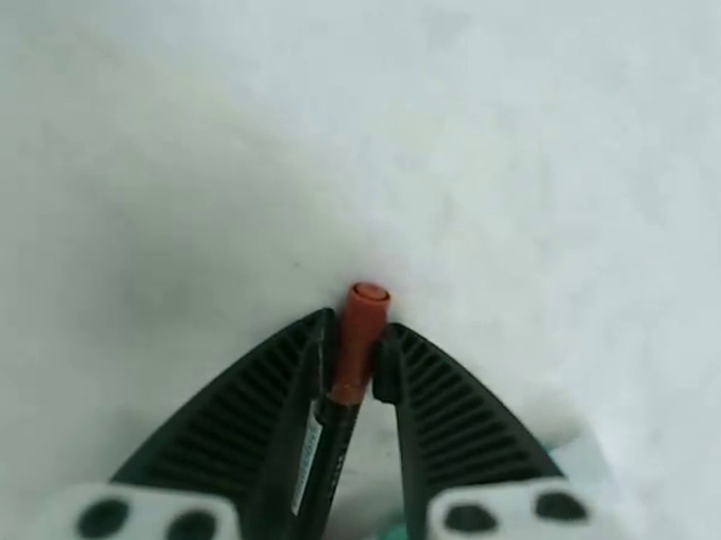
Prompt: So how far away from us is the spot at (113, 21) in this picture? No need to be exact.
Response: About 0.11 metres.

Prompt: in the picture how much farther away the spot at (107, 453) is than the spot at (551, 3)
No need to be exact.
Response: About 0.05 metres.

Prompt: Could you estimate how far the spot at (32, 166) is from the camera? No need to be exact.
Response: About 0.12 metres.

Prompt: Can you tell how far the spot at (620, 167) is from the camera? No need to be exact.
Response: About 0.12 metres.

Prompt: In the actual world, the spot at (240, 202) is how far from the spot at (32, 166)? No need to be exact.
Response: About 0.05 metres.

Prompt: i need the depth for the spot at (240, 202)
No need to be exact.
Response: About 0.12 metres.

Prompt: From this vantage point, how far off is the spot at (456, 32)? No need to be exact.
Response: About 0.11 metres.

